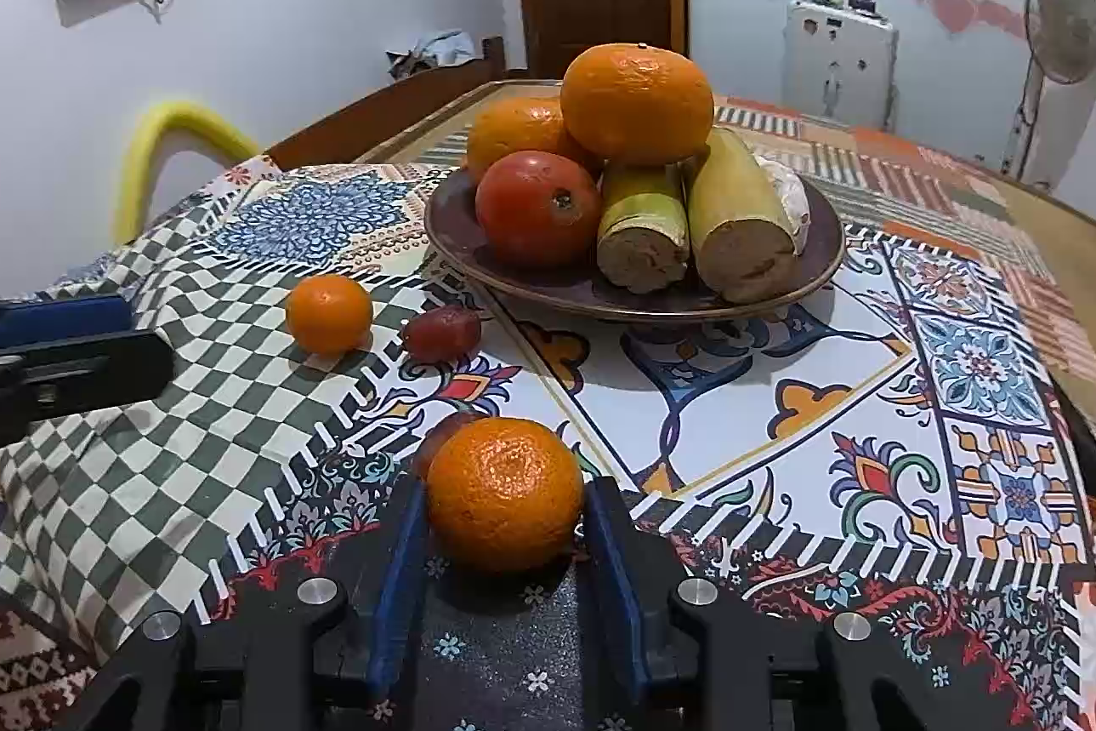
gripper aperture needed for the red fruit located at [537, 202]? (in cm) 4.7 centimetres
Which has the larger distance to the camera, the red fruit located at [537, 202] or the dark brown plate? the dark brown plate
